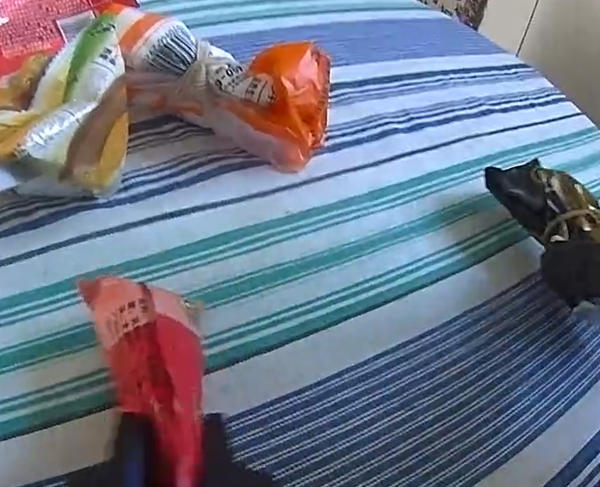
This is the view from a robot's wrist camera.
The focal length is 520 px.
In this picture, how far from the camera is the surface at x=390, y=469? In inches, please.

approximately 6 in

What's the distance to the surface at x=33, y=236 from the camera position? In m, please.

approximately 0.17 m

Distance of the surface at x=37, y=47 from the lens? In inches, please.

approximately 8 in

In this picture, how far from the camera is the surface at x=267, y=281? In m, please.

approximately 0.18 m

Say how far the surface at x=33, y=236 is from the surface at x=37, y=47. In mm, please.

approximately 97 mm

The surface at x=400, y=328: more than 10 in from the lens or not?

no

